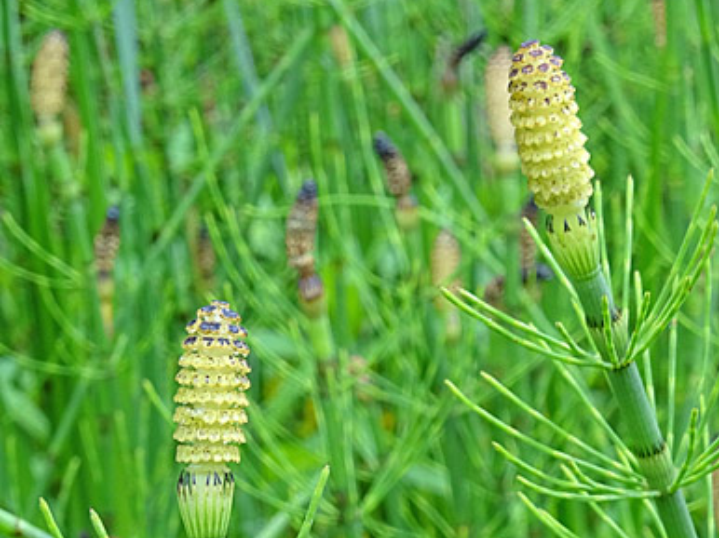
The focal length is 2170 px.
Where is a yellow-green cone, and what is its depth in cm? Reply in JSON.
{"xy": [554, 155], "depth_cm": 26.9}
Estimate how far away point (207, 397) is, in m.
0.24
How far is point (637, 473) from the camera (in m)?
0.30
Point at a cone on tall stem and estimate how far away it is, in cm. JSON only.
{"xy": [209, 529], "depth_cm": 24.8}
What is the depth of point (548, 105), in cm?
26.4
